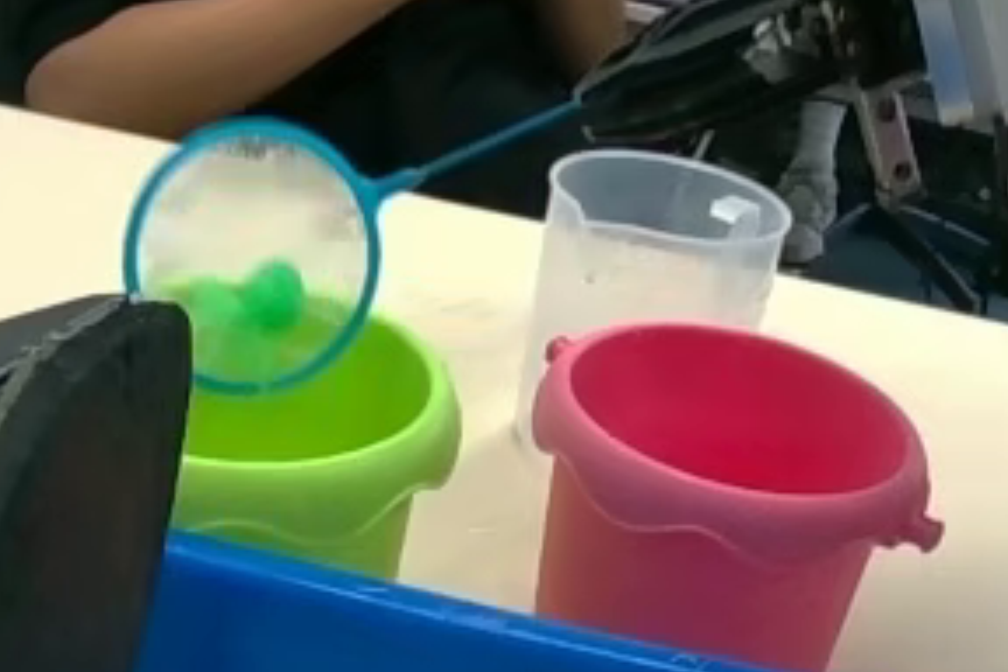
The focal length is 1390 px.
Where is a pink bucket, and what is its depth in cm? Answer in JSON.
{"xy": [673, 498], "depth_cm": 37.1}
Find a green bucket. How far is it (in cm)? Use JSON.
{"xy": [309, 470], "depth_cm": 34.1}
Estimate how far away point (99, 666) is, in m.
0.078
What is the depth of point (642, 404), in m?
0.445
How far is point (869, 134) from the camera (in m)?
0.401
